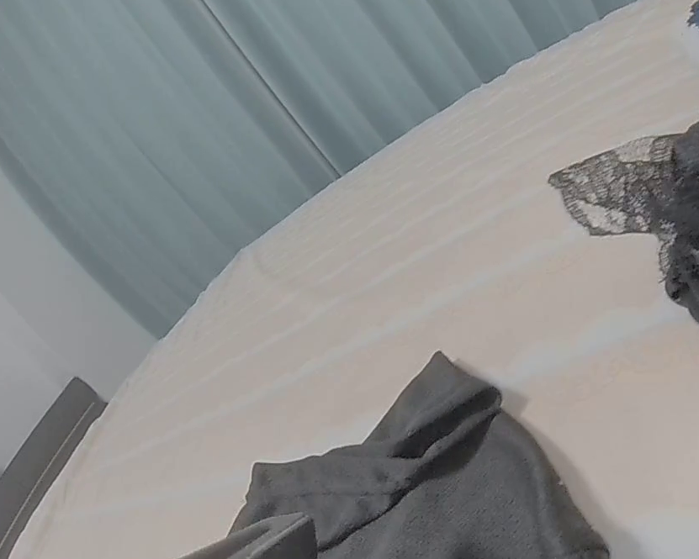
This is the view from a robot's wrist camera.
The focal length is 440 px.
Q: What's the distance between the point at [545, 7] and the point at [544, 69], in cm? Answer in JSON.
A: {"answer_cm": 65.9}
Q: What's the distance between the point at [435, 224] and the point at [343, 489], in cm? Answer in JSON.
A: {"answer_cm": 25.6}
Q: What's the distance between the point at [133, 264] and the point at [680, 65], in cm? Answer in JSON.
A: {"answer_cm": 245.7}
